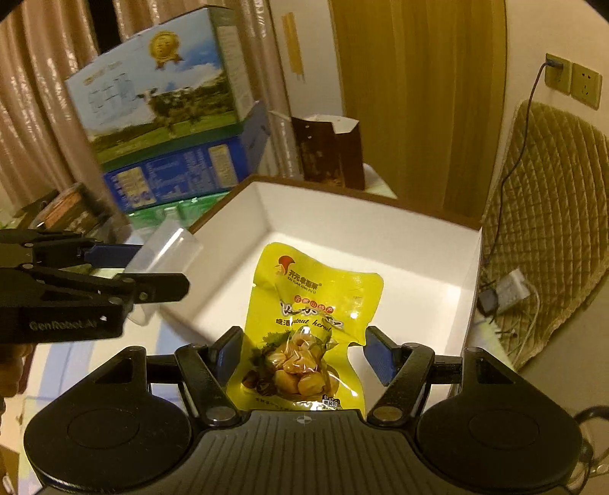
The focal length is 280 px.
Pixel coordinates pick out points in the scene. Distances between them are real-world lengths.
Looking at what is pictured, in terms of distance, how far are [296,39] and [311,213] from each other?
65.8cm

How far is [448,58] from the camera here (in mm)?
462

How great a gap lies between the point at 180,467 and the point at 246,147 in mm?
430

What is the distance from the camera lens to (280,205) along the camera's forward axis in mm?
435

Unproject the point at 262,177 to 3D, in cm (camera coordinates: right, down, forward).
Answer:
(-6.0, -12.9, 41.7)

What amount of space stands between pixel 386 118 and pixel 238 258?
453mm

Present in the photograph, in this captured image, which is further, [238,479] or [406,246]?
[406,246]

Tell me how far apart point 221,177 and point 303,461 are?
434 mm

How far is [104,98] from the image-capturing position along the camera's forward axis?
29.9cm

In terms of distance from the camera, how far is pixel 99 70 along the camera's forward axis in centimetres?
26.3

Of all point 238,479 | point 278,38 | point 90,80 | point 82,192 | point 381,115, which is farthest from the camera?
point 278,38

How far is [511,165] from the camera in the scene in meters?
0.56

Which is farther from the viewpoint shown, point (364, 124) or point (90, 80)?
point (364, 124)

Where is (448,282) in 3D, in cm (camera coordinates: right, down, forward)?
(20.2, 2.8, 35.6)

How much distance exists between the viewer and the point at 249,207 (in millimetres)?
436

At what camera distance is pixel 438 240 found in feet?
1.05

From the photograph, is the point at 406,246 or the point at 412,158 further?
the point at 412,158

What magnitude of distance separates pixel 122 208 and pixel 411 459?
57.1cm

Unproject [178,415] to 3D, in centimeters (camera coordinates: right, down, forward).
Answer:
(-2.8, 3.4, 5.3)

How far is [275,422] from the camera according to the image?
2.13 inches

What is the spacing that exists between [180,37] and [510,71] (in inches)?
31.23

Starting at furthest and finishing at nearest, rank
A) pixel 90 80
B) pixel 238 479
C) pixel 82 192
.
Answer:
pixel 82 192
pixel 90 80
pixel 238 479

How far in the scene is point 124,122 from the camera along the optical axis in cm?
33.7
